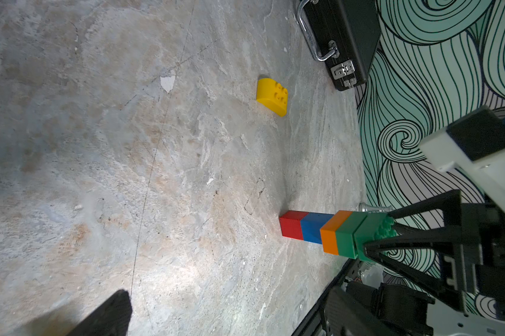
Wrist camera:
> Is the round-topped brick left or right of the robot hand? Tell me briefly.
I'd say right.
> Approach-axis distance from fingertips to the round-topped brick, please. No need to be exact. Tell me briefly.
Still 0.26 m.
